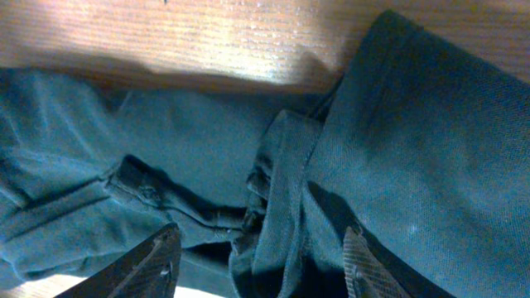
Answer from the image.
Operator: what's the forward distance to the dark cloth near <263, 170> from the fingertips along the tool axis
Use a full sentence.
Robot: The along-axis distance from the fingertips to the dark cloth near <263, 170> works out to 0.048 m.
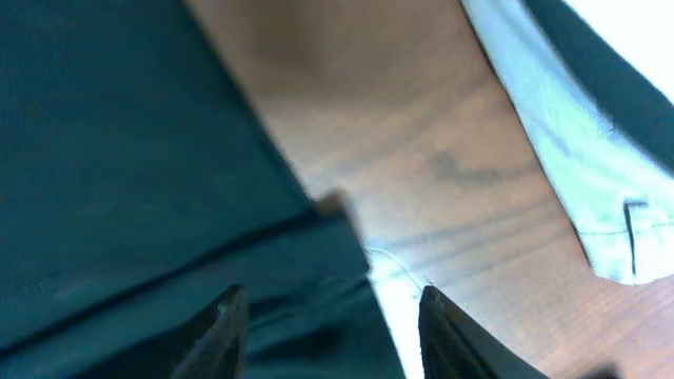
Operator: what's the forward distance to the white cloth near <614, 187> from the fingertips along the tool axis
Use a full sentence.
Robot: The along-axis distance from the fingertips to the white cloth near <614, 187> works out to 0.101 m.
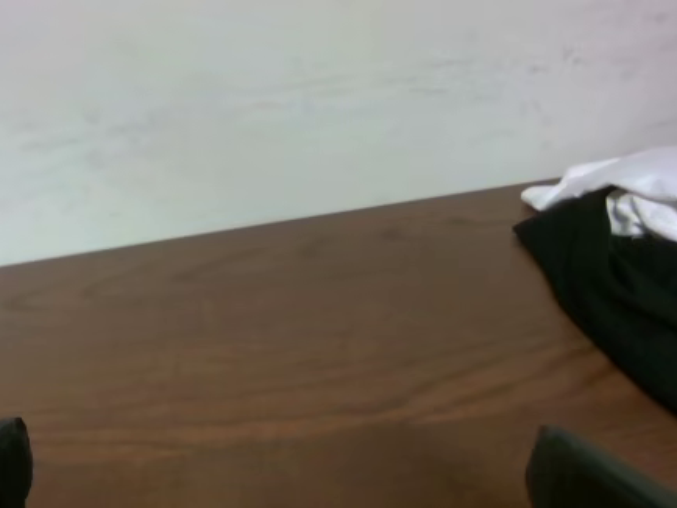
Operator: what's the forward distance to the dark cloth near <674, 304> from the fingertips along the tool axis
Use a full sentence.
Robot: The along-axis distance from the fingertips to the dark cloth near <674, 304> works out to 0.197 m.
